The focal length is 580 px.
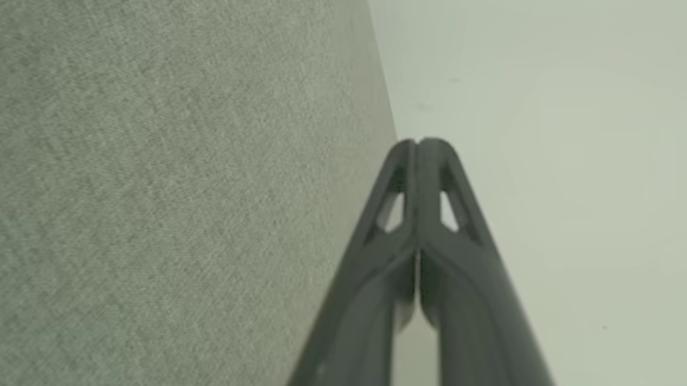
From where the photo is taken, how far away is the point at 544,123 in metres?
0.631

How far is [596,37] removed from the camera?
22.45 inches

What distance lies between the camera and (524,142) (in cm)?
64.7

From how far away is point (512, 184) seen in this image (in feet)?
2.223

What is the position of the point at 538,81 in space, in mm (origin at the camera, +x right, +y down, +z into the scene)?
(214, -123, 606)

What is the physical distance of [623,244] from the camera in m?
0.686

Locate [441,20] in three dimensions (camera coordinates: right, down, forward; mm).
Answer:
(103, -183, 590)

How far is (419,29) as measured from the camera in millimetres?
598

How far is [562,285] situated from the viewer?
73.7 cm

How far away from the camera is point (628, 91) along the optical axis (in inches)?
23.34

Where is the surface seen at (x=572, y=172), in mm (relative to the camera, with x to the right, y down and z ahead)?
(271, -24, 655)

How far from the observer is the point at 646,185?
641mm
